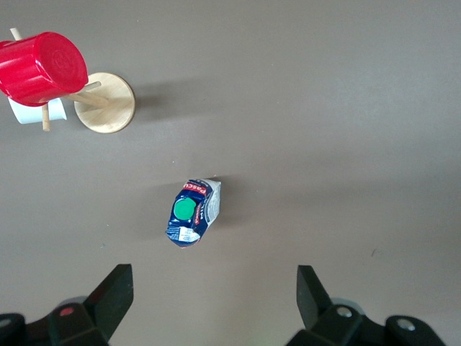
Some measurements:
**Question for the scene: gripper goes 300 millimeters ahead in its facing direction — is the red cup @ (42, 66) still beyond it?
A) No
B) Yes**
A

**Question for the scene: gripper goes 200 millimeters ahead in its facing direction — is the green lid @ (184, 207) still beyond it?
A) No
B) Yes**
B

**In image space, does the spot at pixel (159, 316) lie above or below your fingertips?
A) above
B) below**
B

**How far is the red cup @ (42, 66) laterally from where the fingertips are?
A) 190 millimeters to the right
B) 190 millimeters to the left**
B

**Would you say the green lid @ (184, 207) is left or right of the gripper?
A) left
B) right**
A

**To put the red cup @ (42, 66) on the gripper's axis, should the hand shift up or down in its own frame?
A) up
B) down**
A

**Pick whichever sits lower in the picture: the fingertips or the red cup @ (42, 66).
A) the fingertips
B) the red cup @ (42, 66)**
A

